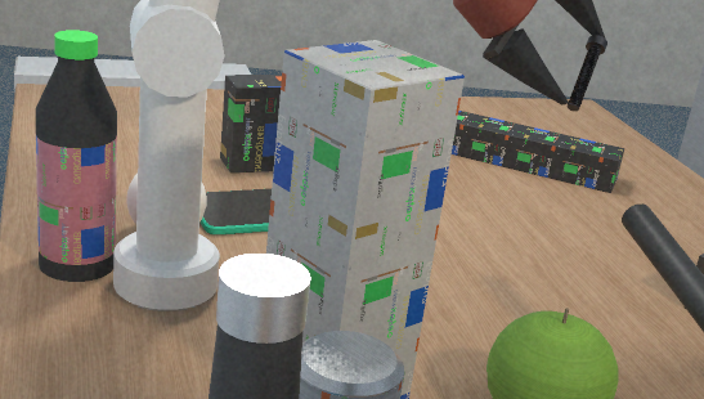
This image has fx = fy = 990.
(1) What distance is the bolt near (595,49) from the camera at? No need to be exact. Say it as you would aloud.
Solution: Seventy-seven centimetres.
(2) Estimate the distance between the camera and the spot at (130,110). No need to be exact. Say it as you would aloud.
Solution: One hundred thirteen centimetres.
(3) the bottle near (76,165) vs the spot at (472,108), which is further away
Solution: The spot at (472,108).
